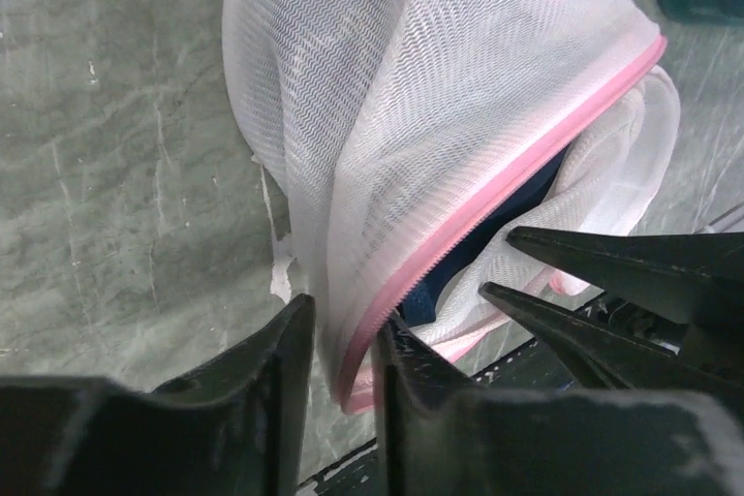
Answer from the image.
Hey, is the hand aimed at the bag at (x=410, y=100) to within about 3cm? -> no
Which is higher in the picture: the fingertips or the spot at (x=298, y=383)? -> The fingertips are higher in the picture.
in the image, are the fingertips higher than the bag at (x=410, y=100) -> No.
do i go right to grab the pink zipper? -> yes
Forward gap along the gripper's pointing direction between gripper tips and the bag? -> Roughly 2.6cm ahead of the tips.
